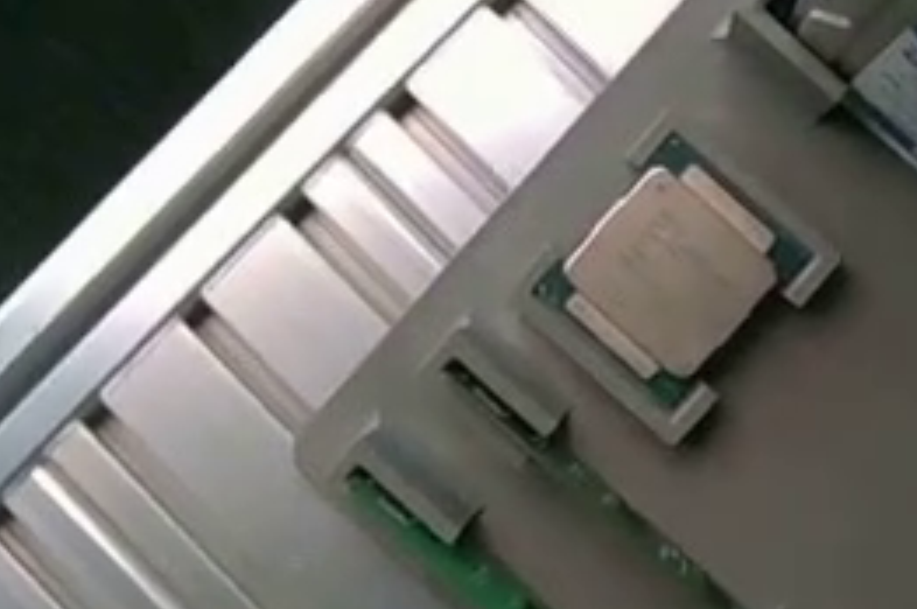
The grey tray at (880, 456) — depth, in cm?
Roughly 35.7 centimetres

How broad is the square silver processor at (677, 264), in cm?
Roughly 4.5 centimetres

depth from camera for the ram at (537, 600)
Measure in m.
Roughly 0.357 metres

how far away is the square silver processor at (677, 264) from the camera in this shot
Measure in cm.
Roughly 34.8 centimetres

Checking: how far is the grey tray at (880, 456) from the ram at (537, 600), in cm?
Roughly 9.6 centimetres

